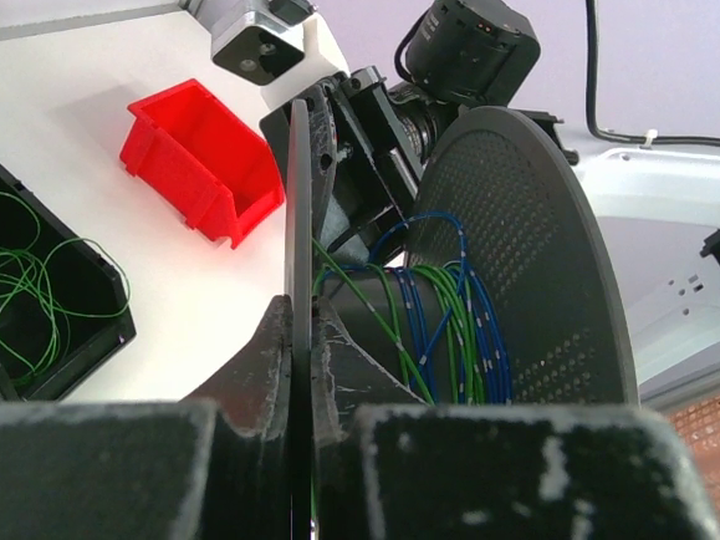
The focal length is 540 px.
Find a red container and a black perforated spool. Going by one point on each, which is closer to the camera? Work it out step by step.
Red container: at (177, 148), depth ~ 55.7 cm
Black perforated spool: at (499, 179), depth ~ 16.8 cm
Comparison: 16.8 < 55.7
Answer: black perforated spool
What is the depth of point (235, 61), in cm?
30.4
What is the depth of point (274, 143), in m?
0.304
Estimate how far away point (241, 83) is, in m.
0.850
